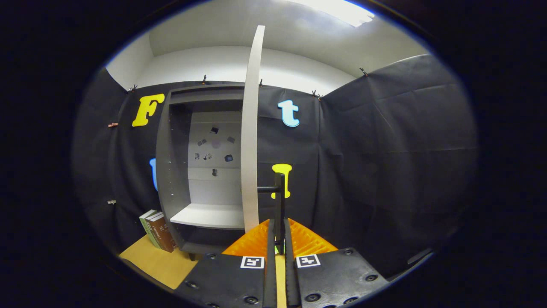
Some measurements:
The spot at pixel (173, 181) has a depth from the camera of 0.476 meters.
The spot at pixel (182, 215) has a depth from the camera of 0.464 meters.
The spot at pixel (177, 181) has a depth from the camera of 0.522 meters.
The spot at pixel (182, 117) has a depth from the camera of 0.549 meters.
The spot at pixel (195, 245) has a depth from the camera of 0.465 meters.
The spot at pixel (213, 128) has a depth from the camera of 0.710 meters.
